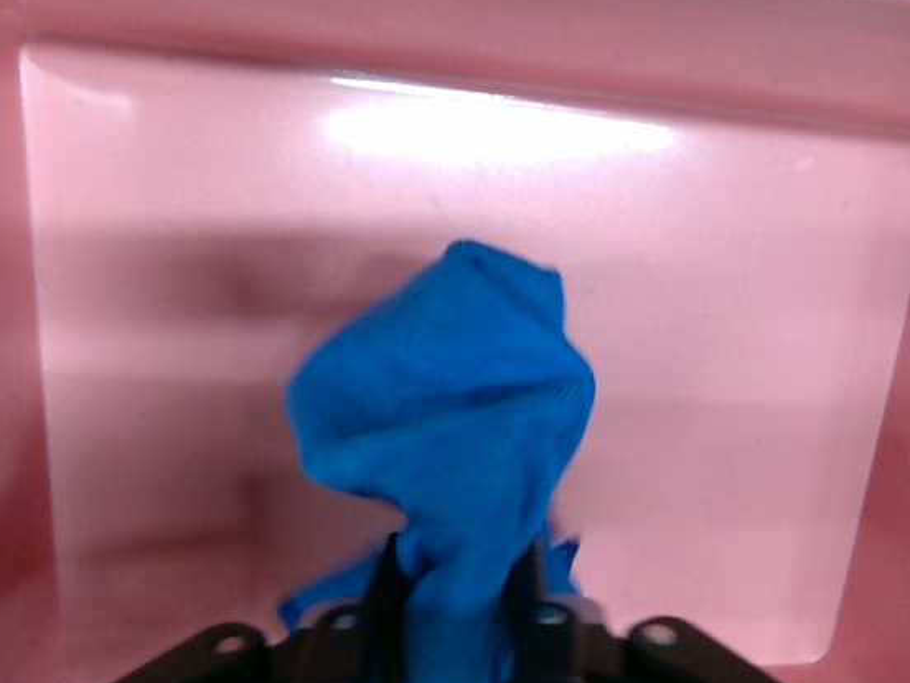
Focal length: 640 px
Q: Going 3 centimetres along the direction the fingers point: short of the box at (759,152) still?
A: yes
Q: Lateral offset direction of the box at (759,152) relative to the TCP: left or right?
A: right
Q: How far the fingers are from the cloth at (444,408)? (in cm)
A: about 4.4 centimetres
